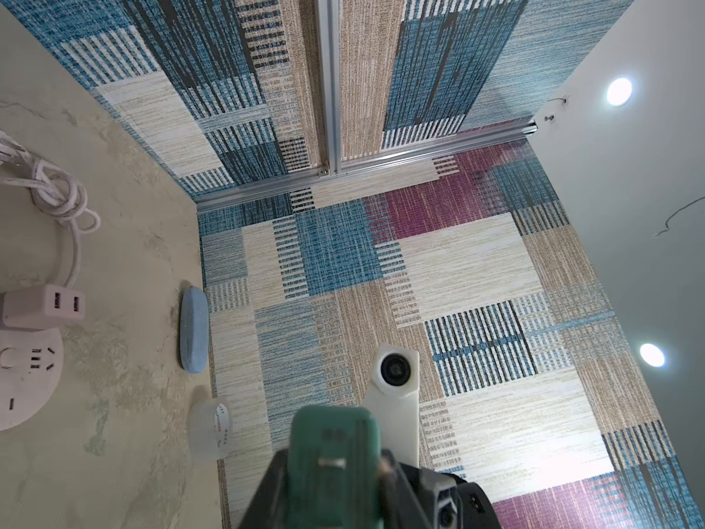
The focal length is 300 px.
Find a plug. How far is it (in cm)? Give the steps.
Pixel: (43, 307)
Endpoints: (32, 287), (40, 329)
Apparent size = √((40 − 32)² + (329 − 287)²) = 43 px
Physical size ≈ 3.6 cm
Depth = focal length × physical size ÷ apparent size = 300 × 3.6 ÷ 43 = 25.1 cm
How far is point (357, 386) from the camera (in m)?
0.683
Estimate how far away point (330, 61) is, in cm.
50.3
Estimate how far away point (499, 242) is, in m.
0.752
